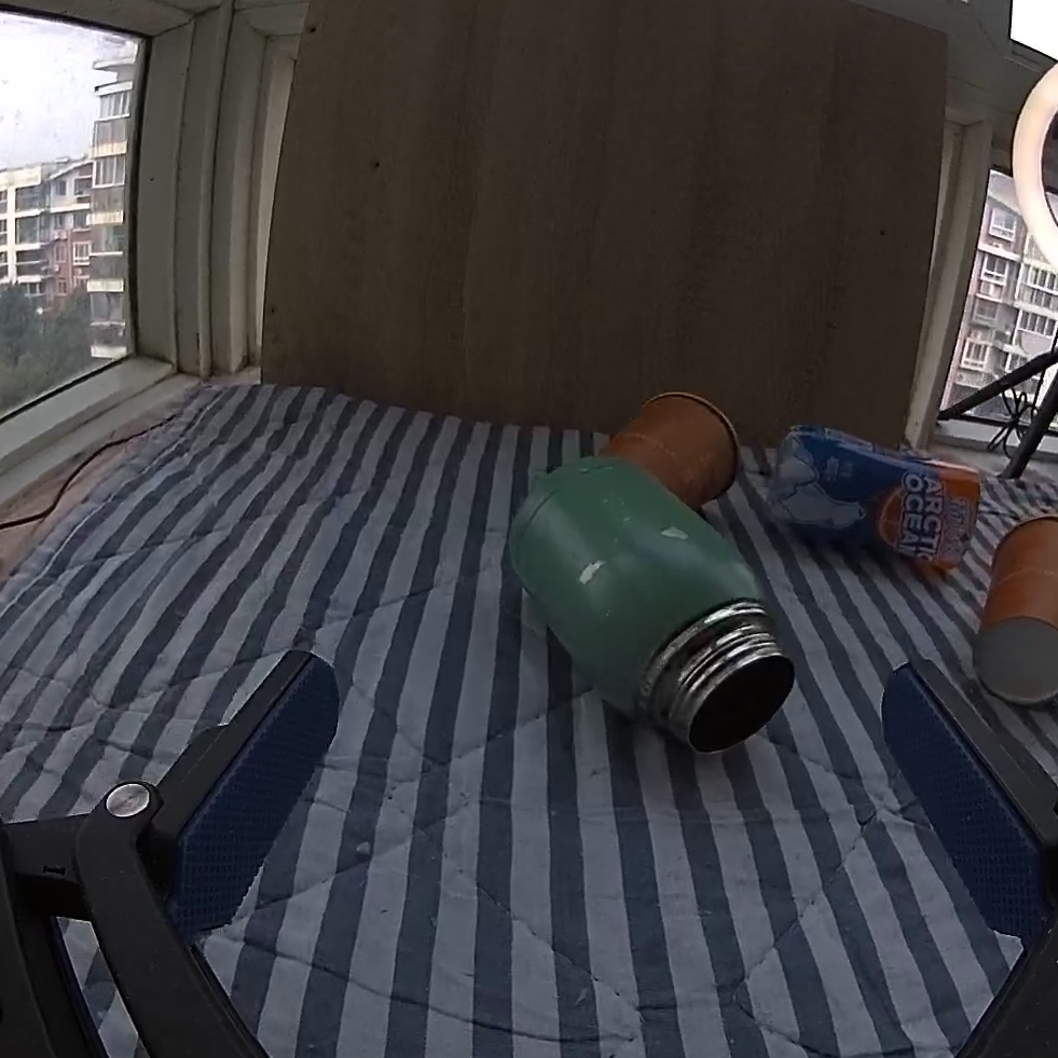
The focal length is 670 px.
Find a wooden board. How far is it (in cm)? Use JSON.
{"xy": [568, 186], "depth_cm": 47.5}
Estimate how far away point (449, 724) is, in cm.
22.1
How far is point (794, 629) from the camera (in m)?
0.306
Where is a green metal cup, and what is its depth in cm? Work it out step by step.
Position in the image: (641, 590)
Edges: (572, 657), (730, 547)
Size in pixels = √((730 − 572)² + (657 − 547)²) = 193 px
True size ≈ 7.0 cm
Distance from the camera = focal length × true size / size in pixels = 670 × 7.0 / 193 = 24.3 cm
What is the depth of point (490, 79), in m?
0.448
